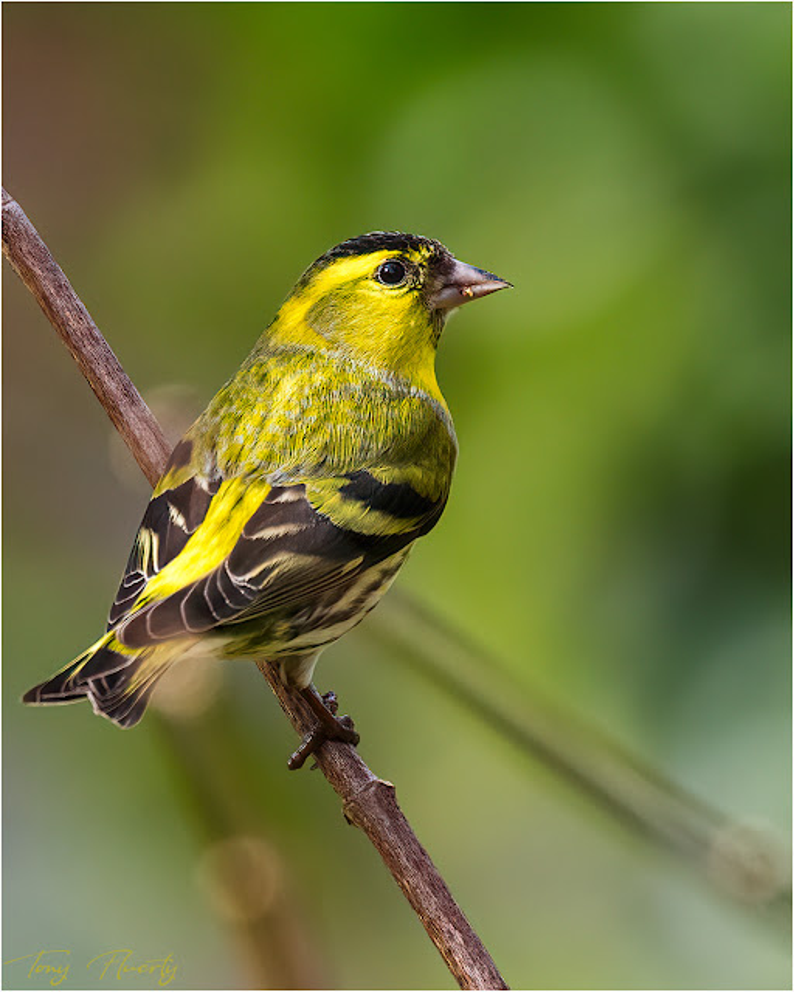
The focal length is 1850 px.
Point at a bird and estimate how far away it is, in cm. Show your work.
Position in the image: (293, 487)
Endpoints: (131, 724), (447, 250)
Size in the image = √((447 − 131)² + (724 − 250)²) = 570 px
True size ≈ 8.6 cm
Depth = focal length × true size / size in the image = 1850 × 8.6 / 570 = 27.9 cm
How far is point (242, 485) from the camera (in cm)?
27.3
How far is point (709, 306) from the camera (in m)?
0.334
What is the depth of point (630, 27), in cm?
34.5
